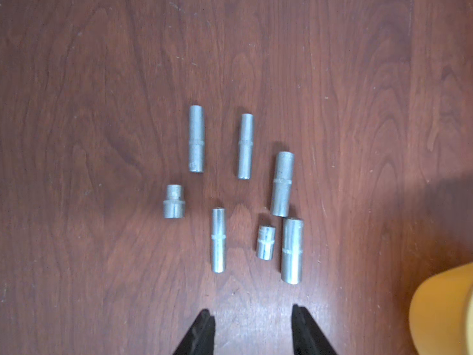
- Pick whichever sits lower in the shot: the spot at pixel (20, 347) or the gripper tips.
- the spot at pixel (20, 347)
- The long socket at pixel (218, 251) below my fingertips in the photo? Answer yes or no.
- no
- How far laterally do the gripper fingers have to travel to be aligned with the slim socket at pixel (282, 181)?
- 20 millimetres to the right
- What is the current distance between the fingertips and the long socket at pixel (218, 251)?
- about 78 millimetres
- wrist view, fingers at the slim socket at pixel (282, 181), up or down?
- up
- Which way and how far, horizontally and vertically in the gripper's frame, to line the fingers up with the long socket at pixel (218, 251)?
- 30 millimetres to the left, 29 millimetres down
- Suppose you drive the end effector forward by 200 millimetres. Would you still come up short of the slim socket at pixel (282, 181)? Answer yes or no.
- no
